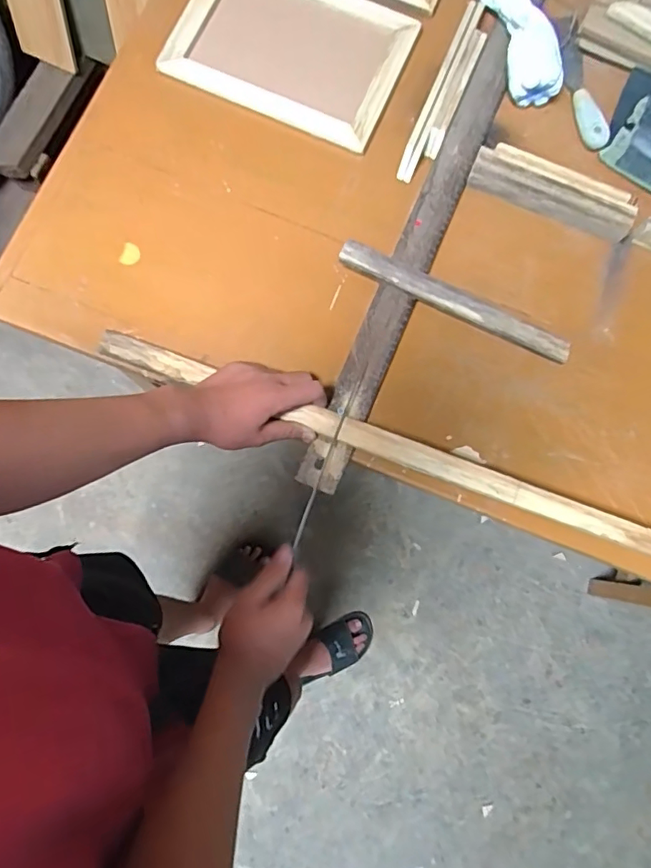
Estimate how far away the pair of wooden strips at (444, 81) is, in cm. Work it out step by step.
Opposite edges: (482, 6), (405, 183)
Actual size ~ 25.0 cm
Size in the image = sqrt((482 - 405)**2 + (183 - 6)**2) = 193 px
Focal length ~ 540 px
Distance = focal length * actual size / size in the image = 540 * 25.0 / 193 = 69.9 cm
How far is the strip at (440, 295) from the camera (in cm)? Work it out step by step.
Opposite edges: (341, 250), (569, 356)
Actual size ~ 30.4 cm
Size in the image = sqrt((569 - 341)**2 + (356 - 250)**2) = 251 px
Distance = focal length * actual size / size in the image = 540 * 30.4 / 251 = 65.4 cm
